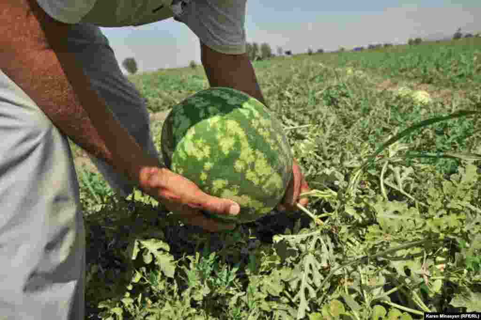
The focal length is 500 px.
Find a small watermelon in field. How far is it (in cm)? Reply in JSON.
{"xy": [229, 149], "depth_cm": 84.4}
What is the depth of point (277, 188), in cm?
87.2
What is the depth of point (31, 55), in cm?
71.5
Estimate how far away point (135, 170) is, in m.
0.801
